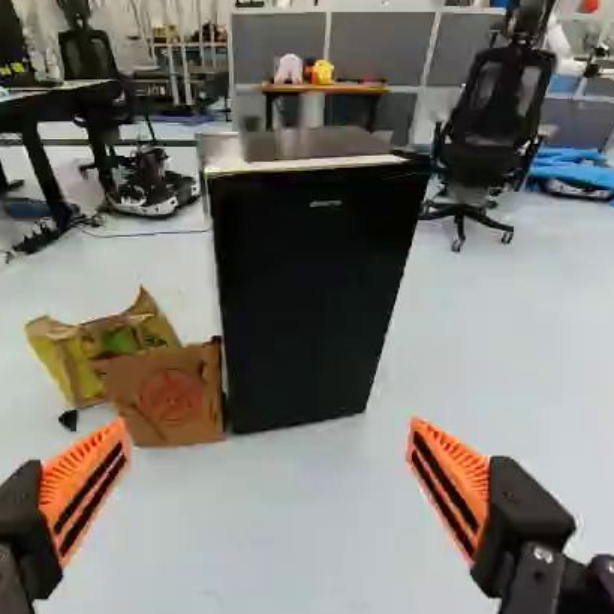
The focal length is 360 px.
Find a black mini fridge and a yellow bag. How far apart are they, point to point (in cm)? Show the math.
Black mini fridge: at (315, 207), depth: about 71.5 cm
Yellow bag: at (68, 349), depth: about 118.2 cm
Offset across the image: about 80.5 cm
Depth offset = 118.2 - 71.5 = 46.7 cm
Distance = sqrt(offset across the image^2 + depth offset^2) = sqrt(80.5^2 + 46.7^2) = 93.1 cm
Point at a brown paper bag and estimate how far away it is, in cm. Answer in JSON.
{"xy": [165, 391], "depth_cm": 105.4}
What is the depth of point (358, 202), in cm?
72.9
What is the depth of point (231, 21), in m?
2.729
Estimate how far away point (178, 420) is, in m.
1.096
